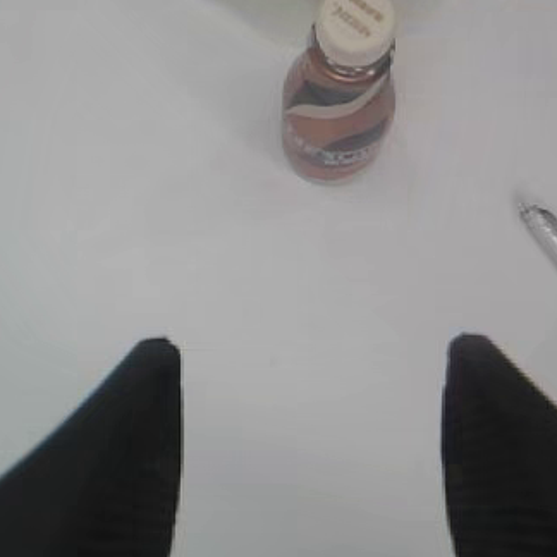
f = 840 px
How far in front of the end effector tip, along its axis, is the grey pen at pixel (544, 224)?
Estimated 334 mm.
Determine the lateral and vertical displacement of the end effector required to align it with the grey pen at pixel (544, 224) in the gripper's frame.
Move the gripper 133 mm to the right and 123 mm down.
